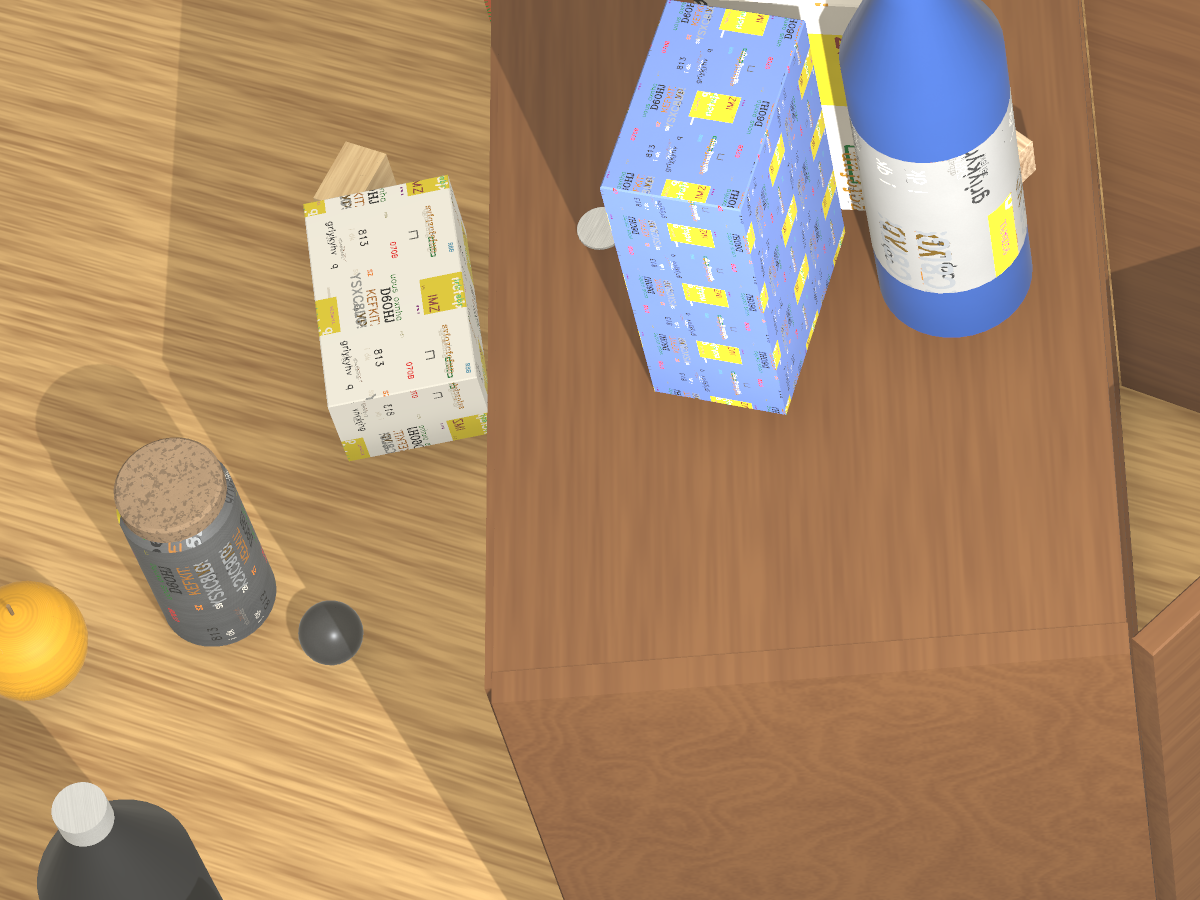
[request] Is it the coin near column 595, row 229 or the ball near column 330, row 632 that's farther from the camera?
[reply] The ball
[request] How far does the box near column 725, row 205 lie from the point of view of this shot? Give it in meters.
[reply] 1.98 m
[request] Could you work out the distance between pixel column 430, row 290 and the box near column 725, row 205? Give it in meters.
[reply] 0.77 m
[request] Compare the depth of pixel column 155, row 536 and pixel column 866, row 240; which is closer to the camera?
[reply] Pixel column 866, row 240
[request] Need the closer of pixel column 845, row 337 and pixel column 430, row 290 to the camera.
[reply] Pixel column 845, row 337
